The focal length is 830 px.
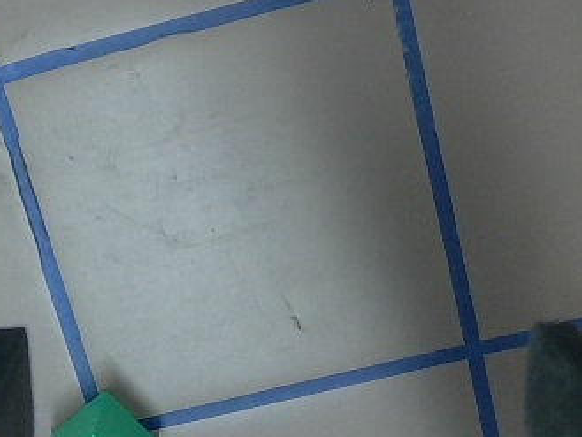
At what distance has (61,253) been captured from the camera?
501 mm

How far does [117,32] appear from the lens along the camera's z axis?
46.2cm

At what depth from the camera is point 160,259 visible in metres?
0.506

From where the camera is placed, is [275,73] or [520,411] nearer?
[275,73]

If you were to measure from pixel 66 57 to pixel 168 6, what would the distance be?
6.7cm

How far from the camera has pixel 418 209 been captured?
19.89 inches

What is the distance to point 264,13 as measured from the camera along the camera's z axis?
46.4cm

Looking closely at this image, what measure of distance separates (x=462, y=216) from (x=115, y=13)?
23.8cm

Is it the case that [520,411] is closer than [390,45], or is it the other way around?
[390,45]

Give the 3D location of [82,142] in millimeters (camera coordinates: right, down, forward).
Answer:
(-123, -45, 480)

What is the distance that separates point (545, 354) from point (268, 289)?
37.8 cm

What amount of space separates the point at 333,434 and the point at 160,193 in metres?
0.193

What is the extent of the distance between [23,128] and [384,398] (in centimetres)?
28.0

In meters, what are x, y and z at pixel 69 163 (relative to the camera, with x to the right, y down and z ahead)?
(-0.132, -0.032, 0.484)

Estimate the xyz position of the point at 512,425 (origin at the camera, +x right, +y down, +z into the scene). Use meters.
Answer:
(0.139, 0.130, 0.553)

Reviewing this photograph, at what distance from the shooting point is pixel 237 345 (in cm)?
52.6

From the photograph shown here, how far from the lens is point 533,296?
52.7cm

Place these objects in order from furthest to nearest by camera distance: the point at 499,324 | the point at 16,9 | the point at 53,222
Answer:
the point at 499,324 → the point at 53,222 → the point at 16,9

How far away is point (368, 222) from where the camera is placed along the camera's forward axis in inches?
19.92

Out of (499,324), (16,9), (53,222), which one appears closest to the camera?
(16,9)

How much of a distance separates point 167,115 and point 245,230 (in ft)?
0.277

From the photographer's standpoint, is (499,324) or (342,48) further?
(499,324)

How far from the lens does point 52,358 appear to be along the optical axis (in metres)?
0.522
